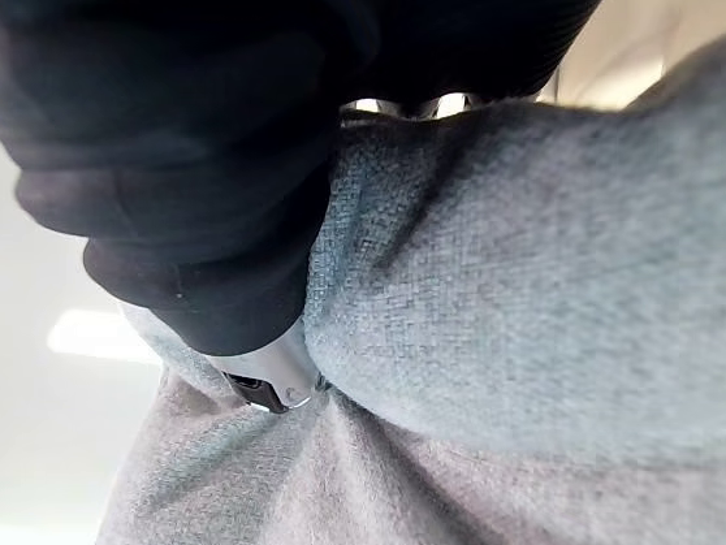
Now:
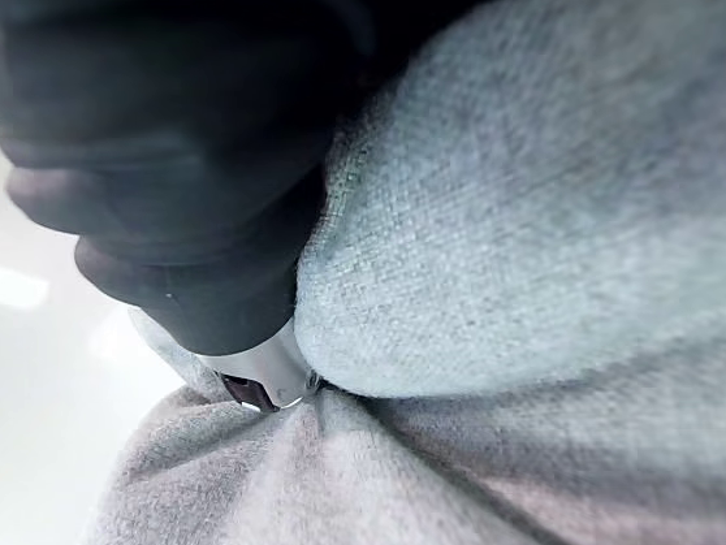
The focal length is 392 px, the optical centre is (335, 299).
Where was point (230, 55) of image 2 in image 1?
on the gripper
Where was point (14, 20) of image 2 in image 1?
on the gripper
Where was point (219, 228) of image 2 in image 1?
on the gripper
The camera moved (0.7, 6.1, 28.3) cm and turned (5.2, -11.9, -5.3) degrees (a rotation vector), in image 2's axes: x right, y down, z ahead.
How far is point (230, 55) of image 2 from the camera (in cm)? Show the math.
In image 1: it moves with the camera, so can't triangulate
Depth by eye ~ 4.3 cm
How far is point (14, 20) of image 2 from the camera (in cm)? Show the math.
In image 1: it moves with the camera, so can't triangulate
Depth by eye ~ 3.6 cm
